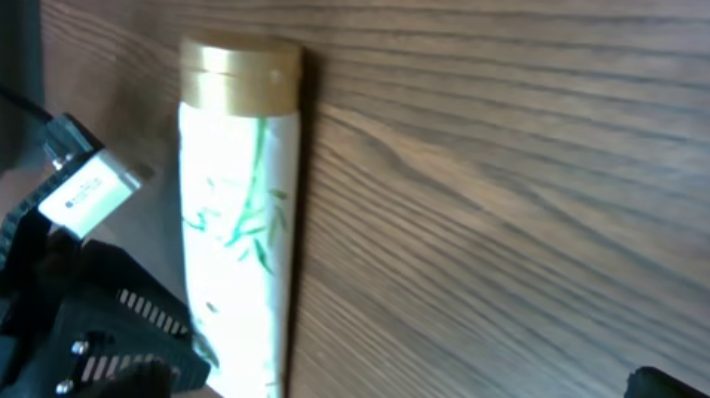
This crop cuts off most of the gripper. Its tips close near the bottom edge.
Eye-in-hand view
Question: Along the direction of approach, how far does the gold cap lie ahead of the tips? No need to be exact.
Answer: Around 0.12 metres

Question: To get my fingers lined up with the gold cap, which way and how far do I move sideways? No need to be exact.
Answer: Left 0.06 metres

